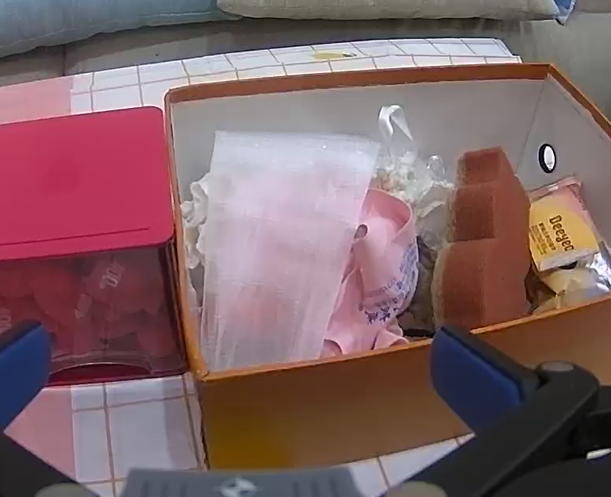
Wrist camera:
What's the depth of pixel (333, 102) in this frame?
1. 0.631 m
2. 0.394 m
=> 2
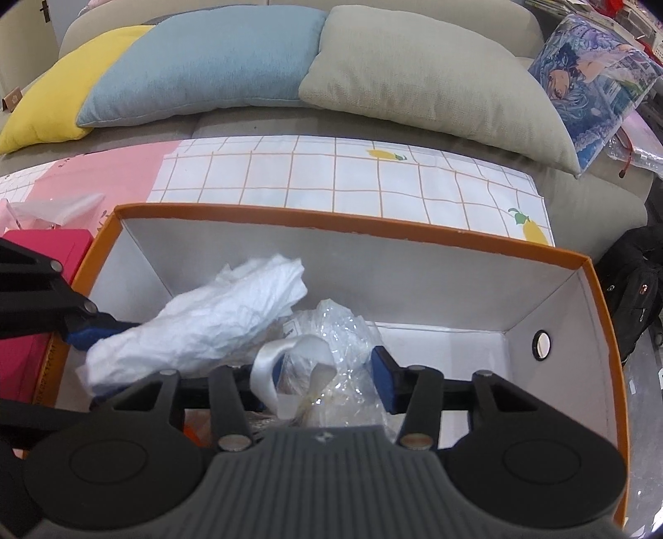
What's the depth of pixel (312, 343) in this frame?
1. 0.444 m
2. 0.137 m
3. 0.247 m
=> 2
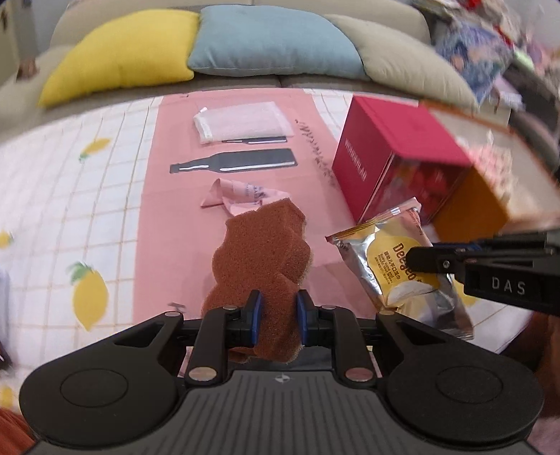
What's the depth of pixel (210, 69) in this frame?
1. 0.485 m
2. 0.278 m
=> 1
